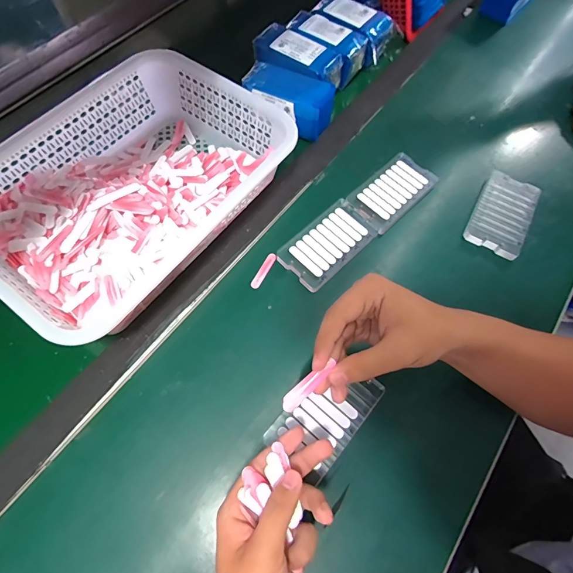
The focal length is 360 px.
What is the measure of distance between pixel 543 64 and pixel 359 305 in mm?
658

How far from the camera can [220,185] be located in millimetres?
469

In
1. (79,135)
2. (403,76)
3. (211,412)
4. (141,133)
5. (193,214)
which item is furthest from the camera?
(403,76)

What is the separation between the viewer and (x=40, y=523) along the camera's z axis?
32.1 cm

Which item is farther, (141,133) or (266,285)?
(141,133)

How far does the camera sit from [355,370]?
27.3cm

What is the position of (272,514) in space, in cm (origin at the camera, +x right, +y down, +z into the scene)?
(-1.0, 16.4, 25.9)

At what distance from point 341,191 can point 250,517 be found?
39.7cm

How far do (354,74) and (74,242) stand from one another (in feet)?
1.602

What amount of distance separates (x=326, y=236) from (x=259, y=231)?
85mm

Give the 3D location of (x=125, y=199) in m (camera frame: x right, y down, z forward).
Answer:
(-0.184, -0.099, 0.408)

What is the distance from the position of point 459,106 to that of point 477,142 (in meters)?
0.085

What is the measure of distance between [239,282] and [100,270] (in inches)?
5.92

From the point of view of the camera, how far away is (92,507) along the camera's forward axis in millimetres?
328

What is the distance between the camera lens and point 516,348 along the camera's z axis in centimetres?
31.6

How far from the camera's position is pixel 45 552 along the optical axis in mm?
313

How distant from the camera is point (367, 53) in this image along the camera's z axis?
1.866ft

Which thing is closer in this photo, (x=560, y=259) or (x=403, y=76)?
(x=560, y=259)

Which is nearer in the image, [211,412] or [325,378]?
[325,378]

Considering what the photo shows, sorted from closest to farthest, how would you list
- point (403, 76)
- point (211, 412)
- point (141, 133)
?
1. point (211, 412)
2. point (141, 133)
3. point (403, 76)

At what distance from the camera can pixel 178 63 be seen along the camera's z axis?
1.587 feet

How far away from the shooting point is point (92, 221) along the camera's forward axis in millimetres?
397

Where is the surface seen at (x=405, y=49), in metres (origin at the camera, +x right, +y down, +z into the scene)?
(0.210, -0.420, 0.636)
